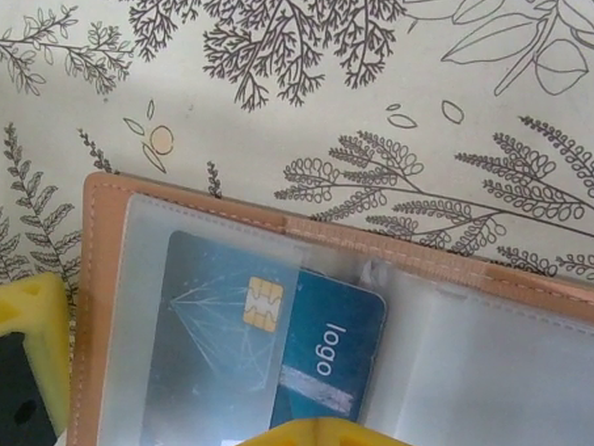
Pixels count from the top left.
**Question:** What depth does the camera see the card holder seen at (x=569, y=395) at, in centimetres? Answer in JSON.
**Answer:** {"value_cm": 10}

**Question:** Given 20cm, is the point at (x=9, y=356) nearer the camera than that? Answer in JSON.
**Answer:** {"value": true}

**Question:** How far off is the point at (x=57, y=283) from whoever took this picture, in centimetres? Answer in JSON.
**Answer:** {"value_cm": 14}

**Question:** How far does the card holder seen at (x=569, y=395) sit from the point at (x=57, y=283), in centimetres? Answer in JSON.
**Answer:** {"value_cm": 13}

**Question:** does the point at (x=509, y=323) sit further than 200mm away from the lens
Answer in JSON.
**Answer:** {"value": false}

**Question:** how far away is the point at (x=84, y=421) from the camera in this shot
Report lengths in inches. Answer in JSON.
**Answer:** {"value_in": 6}

